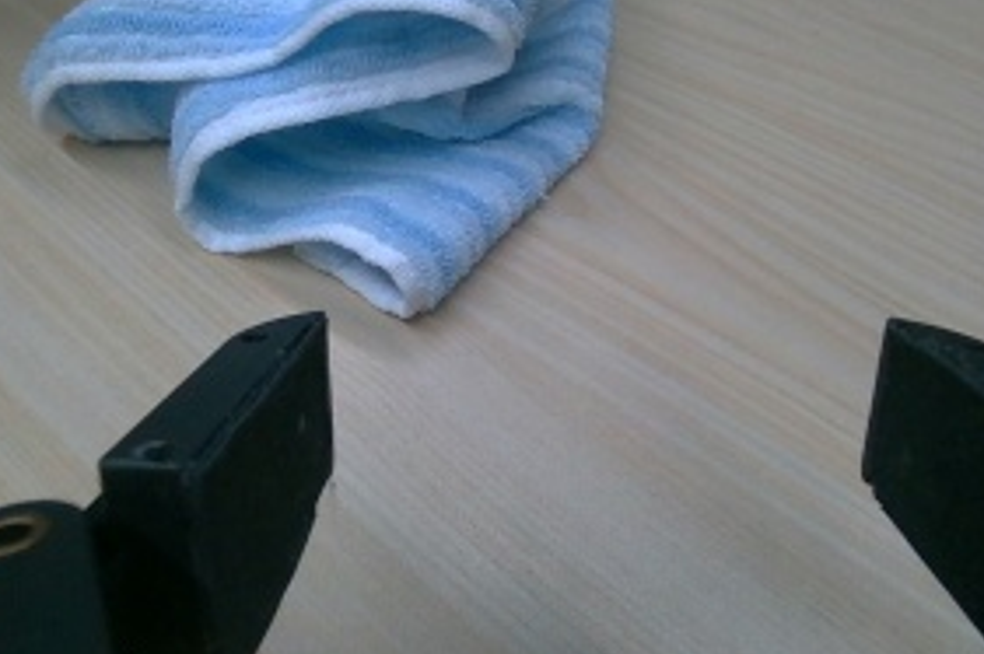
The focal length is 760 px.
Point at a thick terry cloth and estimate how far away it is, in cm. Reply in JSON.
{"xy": [341, 29], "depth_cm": 18.4}
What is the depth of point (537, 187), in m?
0.215
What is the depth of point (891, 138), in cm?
26.4
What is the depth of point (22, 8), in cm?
24.8
